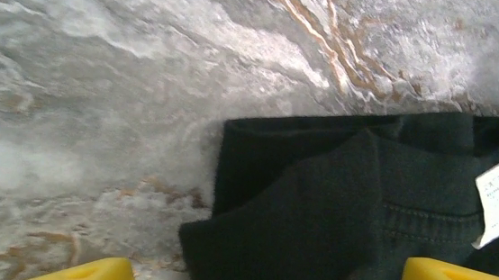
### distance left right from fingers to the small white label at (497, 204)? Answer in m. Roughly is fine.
Right 0.09 meters

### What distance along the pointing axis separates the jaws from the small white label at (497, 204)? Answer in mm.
41 millimeters

